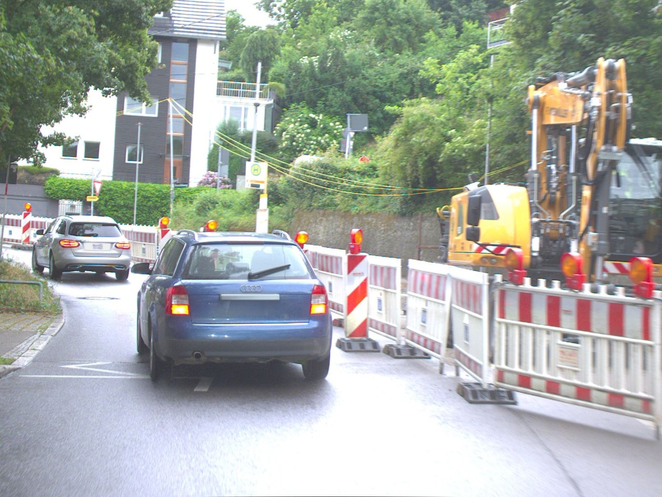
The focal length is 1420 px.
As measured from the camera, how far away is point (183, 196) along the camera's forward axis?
7011cm

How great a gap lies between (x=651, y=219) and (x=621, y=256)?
253 cm

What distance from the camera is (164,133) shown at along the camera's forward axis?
73118 millimetres

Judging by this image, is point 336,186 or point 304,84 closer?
point 336,186

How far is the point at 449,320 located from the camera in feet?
49.2

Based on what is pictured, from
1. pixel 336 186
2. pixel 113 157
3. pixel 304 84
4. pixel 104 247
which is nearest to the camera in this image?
pixel 104 247

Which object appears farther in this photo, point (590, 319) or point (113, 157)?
point (113, 157)

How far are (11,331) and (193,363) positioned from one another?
243 inches

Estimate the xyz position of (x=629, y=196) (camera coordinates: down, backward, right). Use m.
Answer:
(-0.73, -20.08, 4.23)

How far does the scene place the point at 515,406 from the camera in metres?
12.2

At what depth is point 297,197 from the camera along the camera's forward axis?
51570 millimetres

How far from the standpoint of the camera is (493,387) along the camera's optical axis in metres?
12.3

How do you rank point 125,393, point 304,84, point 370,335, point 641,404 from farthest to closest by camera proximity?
point 304,84
point 370,335
point 125,393
point 641,404

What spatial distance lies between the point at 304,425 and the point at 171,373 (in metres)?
2.20

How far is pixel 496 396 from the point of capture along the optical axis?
481 inches

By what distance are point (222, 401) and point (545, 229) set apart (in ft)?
27.8

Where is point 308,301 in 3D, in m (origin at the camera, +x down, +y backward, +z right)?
(0.47, -12.54, -0.20)

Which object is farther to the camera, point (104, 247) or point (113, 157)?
point (113, 157)

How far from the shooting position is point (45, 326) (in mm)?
18984

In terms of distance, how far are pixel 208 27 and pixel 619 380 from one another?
212 feet

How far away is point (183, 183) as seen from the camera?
7066cm

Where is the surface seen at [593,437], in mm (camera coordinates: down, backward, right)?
(1402, -10594, 1956)

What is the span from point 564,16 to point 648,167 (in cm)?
1144
